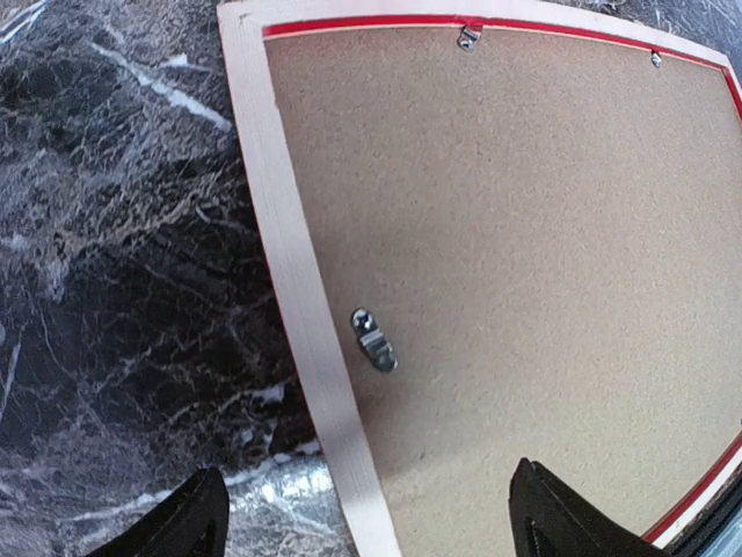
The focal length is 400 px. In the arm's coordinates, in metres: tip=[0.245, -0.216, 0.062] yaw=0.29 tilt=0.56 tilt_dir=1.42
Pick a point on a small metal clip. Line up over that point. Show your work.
Small metal clip: pixel (369, 335)
Spot straight below the gripper: (342, 448)
Error right in the picture ≈ 0.011 m
Error up in the picture ≈ 0.038 m
Picture right, in the arm's axes = (cos(yaw), sin(yaw)) = (cos(0.29), sin(0.29)) = (0.958, 0.286)
Picture up, in the arm's axes = (-sin(yaw), cos(yaw)) = (-0.286, 0.958)
Move = error right × picture right + error up × picture up = 0.011 × (0.958, 0.286) + 0.038 × (-0.286, 0.958) = (0.000, 0.040) m
New position = tip + move = (0.245, -0.216) + (0.000, 0.040) = (0.245, -0.176) m
Distance to move = √(0.000² + 0.040²) = 0.040 m
Lined up before the move (within 0.02 m)? 0.040 ≥ 0.02, so no
